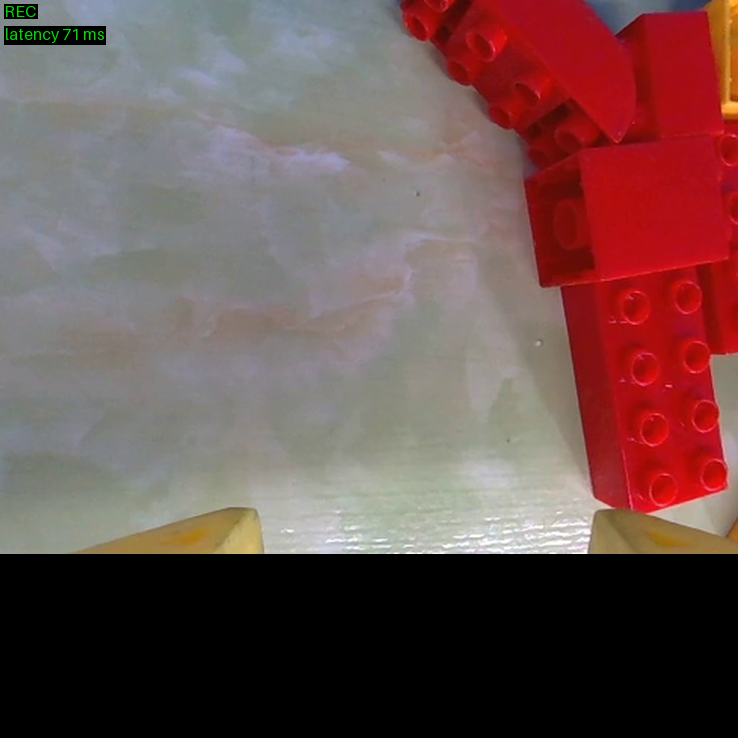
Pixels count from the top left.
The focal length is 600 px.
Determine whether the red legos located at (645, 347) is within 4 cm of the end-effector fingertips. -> No
